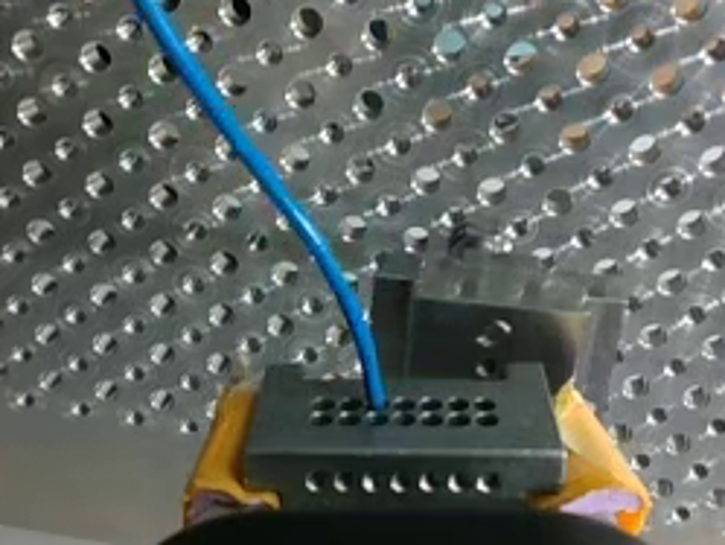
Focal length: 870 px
Which object lies further away from the lens, the point at (668,126) or the connector at (406,424)? Answer: point at (668,126)
In this picture, how far from the camera is the point at (50,415) in millimetres? A rough figure will do. Digits only. Answer: 327
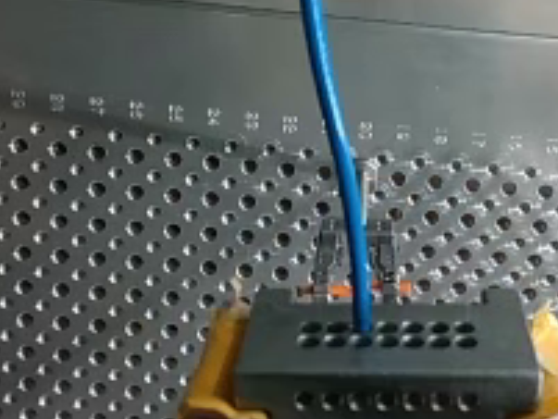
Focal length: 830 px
In this picture, how far from the camera is the point at (187,226) in millimetres? A rough figure will do. Digits only. Answer: 461
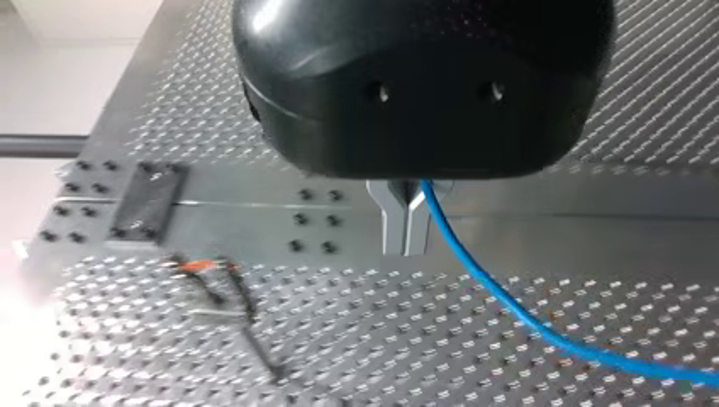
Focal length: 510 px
In this picture, how far from the camera is the point at (477,194) in millimetres? A rough figure will do. Digits only. Answer: 485
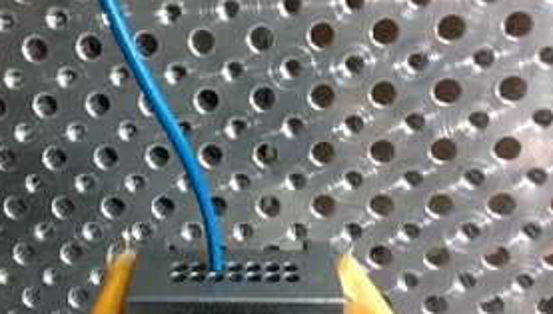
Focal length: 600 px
In this picture, how far from the camera is the point at (94,167) in millimetres? A rough figure will do. Digits only. Answer: 221
